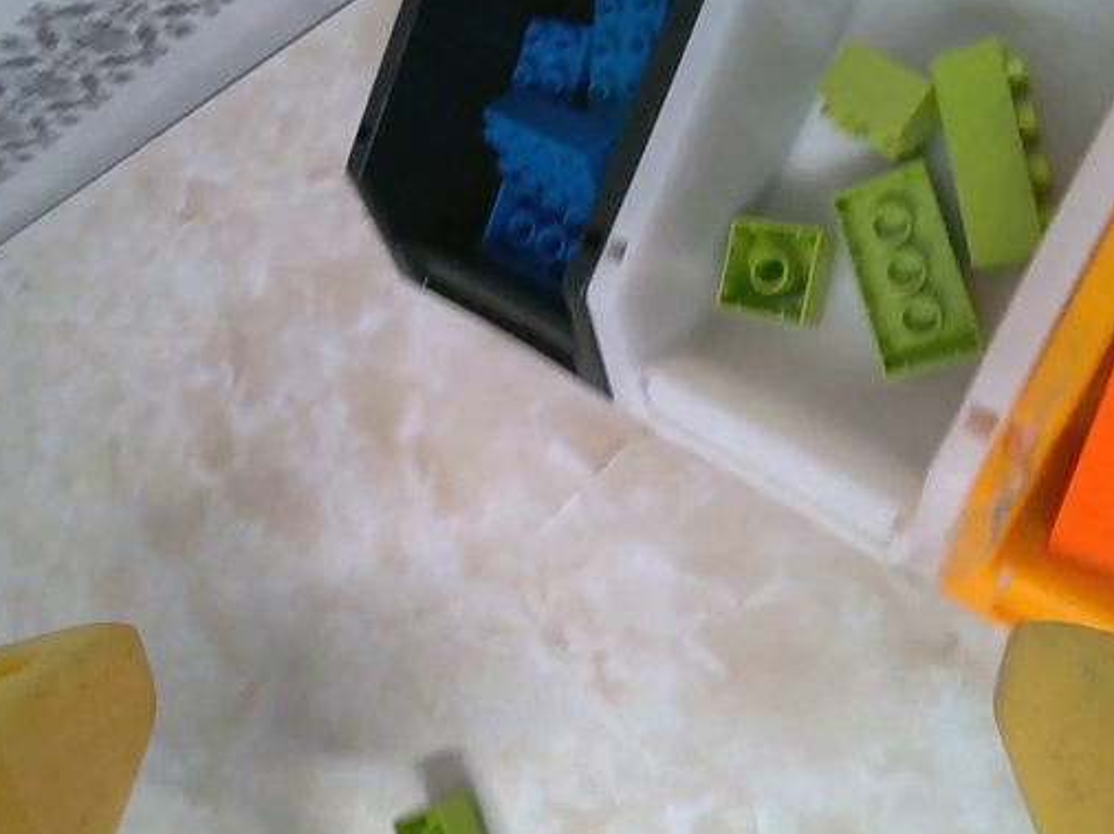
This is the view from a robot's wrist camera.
hey, quick one: which side does the green brick at pixel 890,214 need to scoot toward to be centred horizontally in the picture?
Answer:
left
width of the green brick at pixel 890,214 less than 1.4cm? (Y/N)
Answer:
N
